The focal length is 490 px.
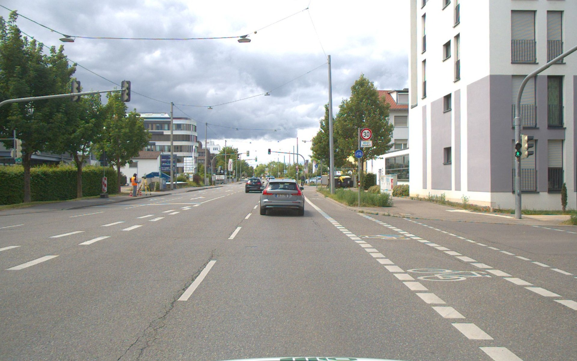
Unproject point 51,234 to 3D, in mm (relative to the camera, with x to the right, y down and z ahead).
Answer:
(-6312, 1416, 12674)

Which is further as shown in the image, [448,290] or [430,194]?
[430,194]

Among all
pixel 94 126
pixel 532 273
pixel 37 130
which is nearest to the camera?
pixel 532 273

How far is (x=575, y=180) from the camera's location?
22.6 meters

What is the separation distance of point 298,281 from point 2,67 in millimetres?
28040

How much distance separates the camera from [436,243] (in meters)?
11.5

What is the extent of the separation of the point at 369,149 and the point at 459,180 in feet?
17.7

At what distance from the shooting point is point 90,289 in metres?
6.45

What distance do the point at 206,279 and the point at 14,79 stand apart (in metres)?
24.7

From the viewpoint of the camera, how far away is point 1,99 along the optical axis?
2734 cm

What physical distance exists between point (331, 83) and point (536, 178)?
20.7 m

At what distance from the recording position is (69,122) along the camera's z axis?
96.5 ft

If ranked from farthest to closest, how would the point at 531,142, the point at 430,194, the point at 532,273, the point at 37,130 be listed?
the point at 430,194, the point at 37,130, the point at 531,142, the point at 532,273

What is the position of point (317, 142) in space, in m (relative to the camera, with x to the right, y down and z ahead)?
(2.43, -3.37, 48.80)

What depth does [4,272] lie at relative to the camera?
7649mm

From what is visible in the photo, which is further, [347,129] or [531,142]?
[347,129]

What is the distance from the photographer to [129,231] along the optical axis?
1340 cm

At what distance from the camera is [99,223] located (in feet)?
51.7

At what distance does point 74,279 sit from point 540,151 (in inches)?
844

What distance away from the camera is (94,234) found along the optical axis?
41.2ft

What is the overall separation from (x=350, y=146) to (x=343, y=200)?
311 centimetres

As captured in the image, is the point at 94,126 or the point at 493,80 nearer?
the point at 493,80

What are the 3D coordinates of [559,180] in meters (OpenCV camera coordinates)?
(12.54, 0.15, 22.87)
